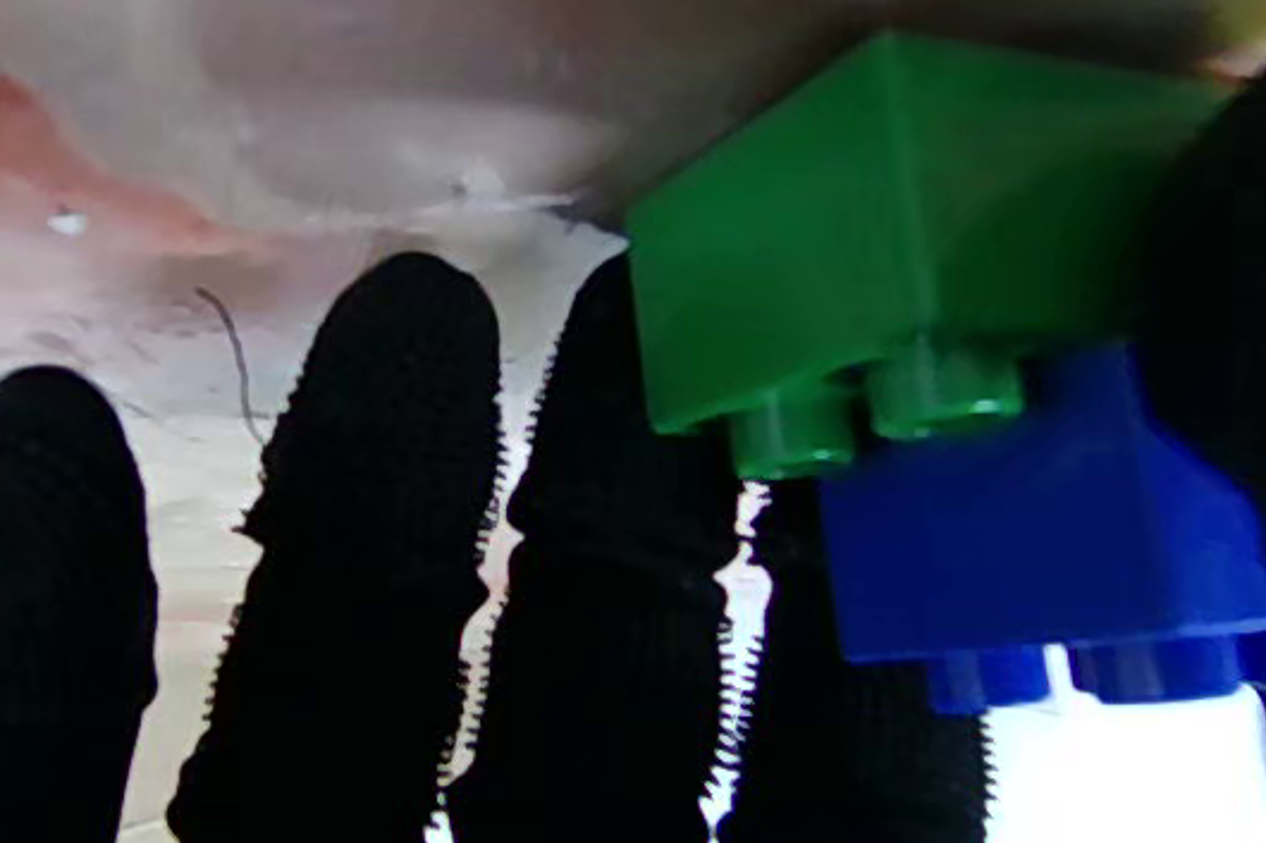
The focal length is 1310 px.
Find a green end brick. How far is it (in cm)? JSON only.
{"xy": [954, 165], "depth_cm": 7.8}
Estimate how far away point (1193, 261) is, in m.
0.071
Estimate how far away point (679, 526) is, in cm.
10.6
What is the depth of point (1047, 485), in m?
0.083
